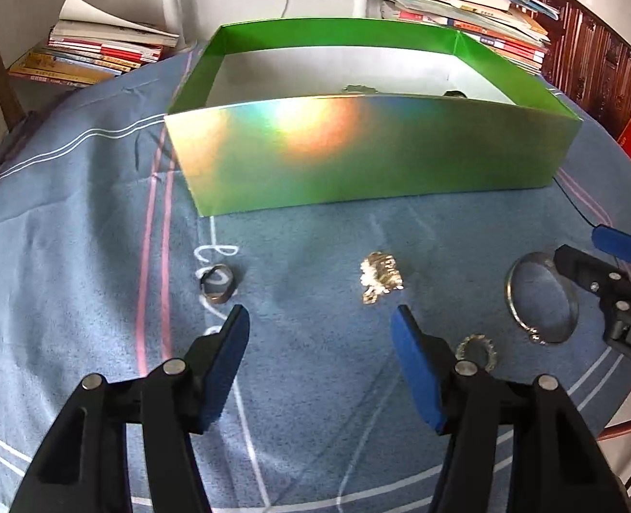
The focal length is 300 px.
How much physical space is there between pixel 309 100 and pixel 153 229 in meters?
0.125

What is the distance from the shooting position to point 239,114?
0.118 meters

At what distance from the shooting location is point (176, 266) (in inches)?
6.11

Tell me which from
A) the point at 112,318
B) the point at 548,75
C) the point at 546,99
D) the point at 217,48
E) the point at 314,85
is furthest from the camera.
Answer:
the point at 548,75

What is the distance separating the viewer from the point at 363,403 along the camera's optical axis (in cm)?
11.8

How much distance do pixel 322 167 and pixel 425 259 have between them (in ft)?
0.250

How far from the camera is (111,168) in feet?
0.674

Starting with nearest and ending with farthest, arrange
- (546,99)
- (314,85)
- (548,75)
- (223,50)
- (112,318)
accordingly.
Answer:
(112,318) → (546,99) → (223,50) → (314,85) → (548,75)

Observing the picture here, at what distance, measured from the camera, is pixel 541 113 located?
0.424 ft

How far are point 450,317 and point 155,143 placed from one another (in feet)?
0.861

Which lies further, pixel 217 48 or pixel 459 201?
pixel 217 48

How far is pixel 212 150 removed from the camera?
0.437 ft

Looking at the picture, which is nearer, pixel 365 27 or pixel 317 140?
pixel 317 140

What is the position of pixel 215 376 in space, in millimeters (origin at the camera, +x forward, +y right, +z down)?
(78, -29, 35)

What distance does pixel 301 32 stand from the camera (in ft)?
0.784

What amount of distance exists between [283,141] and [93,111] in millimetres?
339

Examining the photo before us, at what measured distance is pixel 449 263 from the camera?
0.517 feet

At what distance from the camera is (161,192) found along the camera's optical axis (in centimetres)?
18.8

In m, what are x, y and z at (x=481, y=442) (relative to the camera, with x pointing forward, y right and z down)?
(0.049, 0.036, 0.042)

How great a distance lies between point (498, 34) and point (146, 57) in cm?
56.5

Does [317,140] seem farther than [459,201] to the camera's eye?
No

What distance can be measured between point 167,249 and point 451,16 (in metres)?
0.463

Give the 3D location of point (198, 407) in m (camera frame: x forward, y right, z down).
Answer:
(0.065, -0.030, 0.039)
